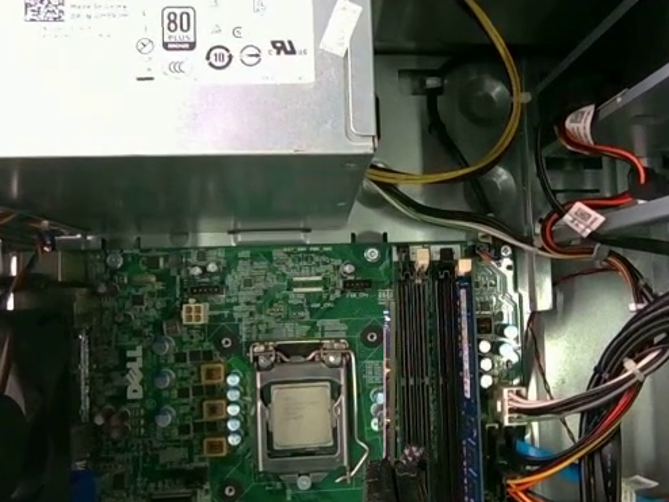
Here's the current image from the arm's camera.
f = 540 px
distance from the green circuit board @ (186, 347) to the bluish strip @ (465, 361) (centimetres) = 14
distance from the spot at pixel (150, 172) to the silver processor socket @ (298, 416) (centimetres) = 16
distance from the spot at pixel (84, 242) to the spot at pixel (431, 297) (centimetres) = 18
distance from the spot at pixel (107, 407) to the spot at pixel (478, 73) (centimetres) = 27
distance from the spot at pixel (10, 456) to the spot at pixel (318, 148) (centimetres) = 15
